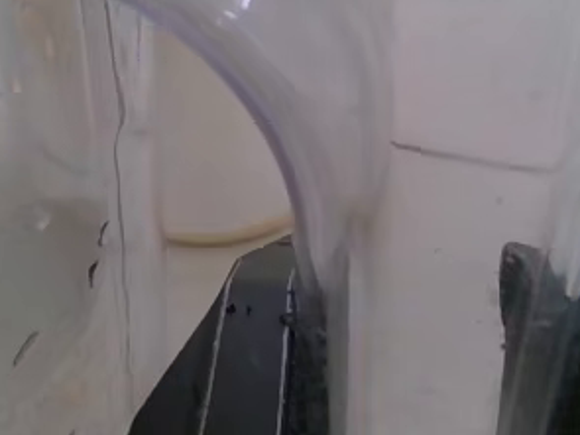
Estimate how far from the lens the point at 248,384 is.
Close to 0.07 m.
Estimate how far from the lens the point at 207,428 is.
Close to 0.06 m.
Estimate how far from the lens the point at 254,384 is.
Close to 0.07 m.
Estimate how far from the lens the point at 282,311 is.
Close to 0.07 m.
